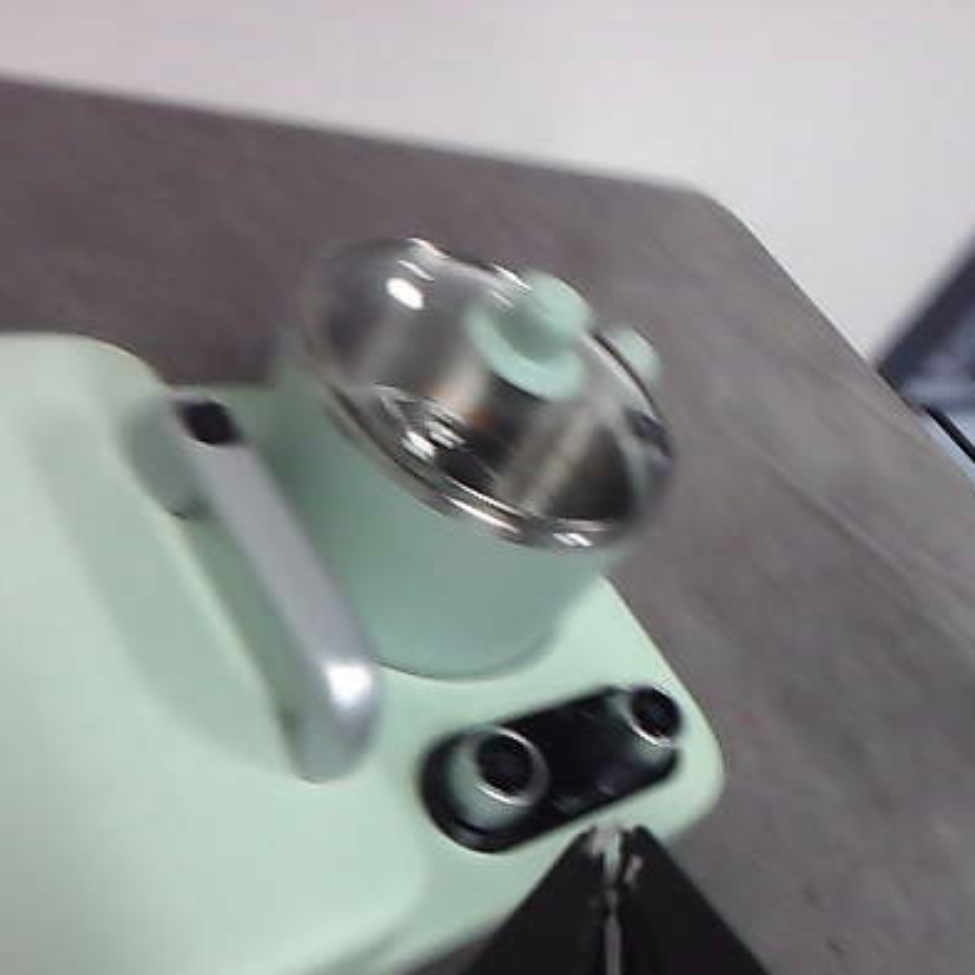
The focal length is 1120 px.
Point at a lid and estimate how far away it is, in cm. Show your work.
Location: (470, 370)
Endpoints: (302, 307), (668, 468)
Span in pixels = √((668 − 302)² + (468 − 307)²) = 400 px
Real span ≈ 15.5 cm
Depth = focal length × real span / span in pixels = 1120 × 15.5 / 400 = 43.4 cm
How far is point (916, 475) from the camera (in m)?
0.954
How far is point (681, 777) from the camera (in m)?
0.476
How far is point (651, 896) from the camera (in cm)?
10.2
